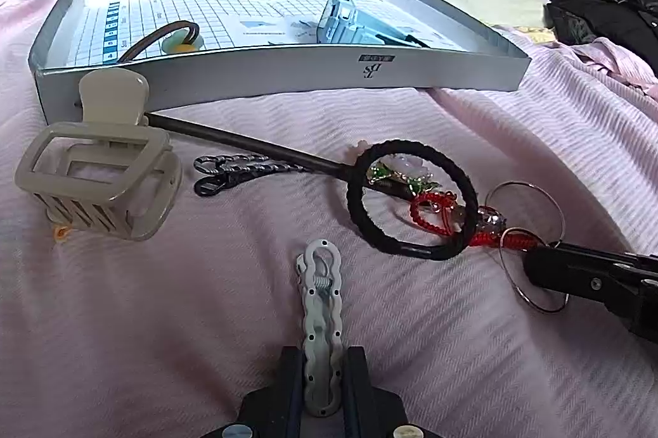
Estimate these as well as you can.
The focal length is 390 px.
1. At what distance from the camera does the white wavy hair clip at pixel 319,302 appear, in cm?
12.1 centimetres
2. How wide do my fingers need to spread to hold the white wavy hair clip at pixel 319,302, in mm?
12 millimetres
